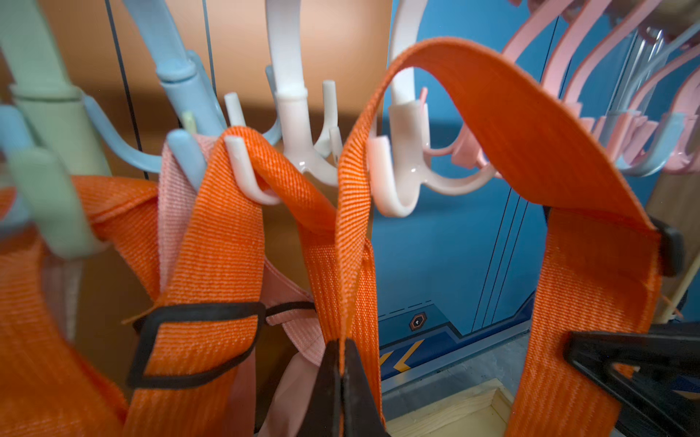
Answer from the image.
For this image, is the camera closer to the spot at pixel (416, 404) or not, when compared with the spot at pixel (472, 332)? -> Yes.
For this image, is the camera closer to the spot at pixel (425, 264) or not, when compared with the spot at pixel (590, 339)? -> No.
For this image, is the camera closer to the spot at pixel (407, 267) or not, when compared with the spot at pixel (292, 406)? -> No.
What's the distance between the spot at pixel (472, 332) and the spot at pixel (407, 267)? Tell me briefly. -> That's roughly 0.336 metres.
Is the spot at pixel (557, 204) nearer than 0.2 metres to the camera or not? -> Yes.
